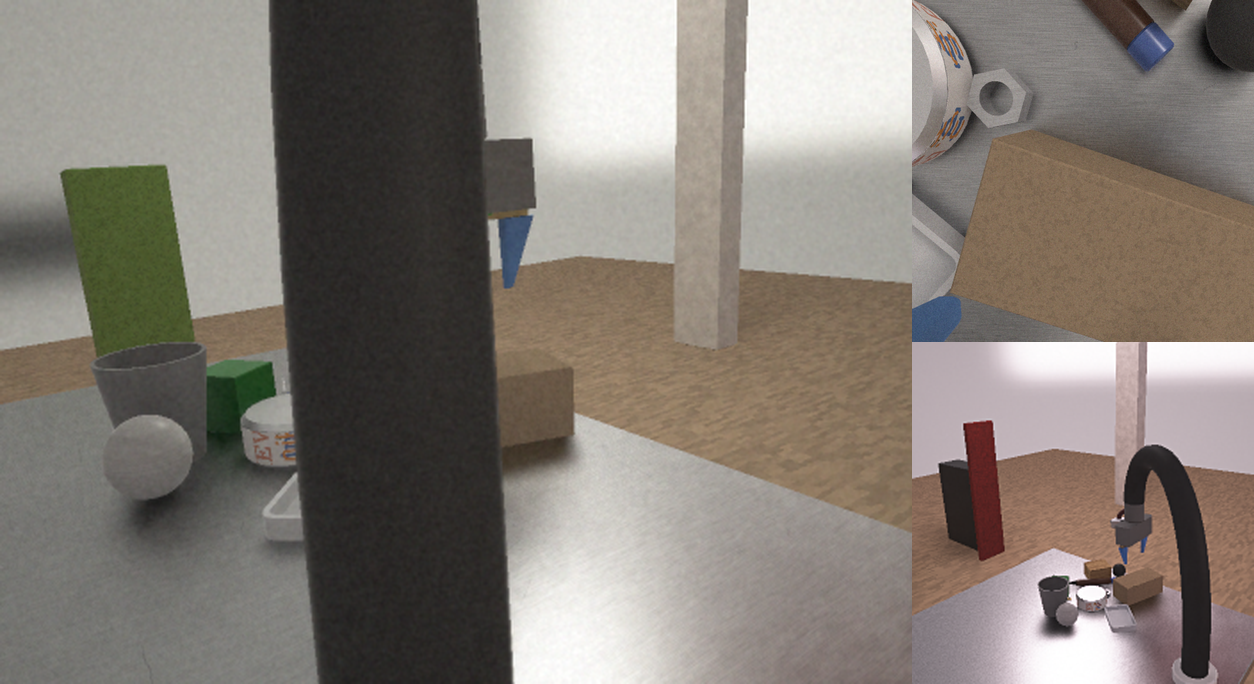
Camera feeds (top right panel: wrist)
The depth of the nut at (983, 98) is 187 millimetres.
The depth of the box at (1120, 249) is 142 millimetres.
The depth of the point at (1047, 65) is 188 millimetres.
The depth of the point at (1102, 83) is 186 millimetres.
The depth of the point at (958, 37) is 192 millimetres.
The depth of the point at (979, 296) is 154 millimetres.
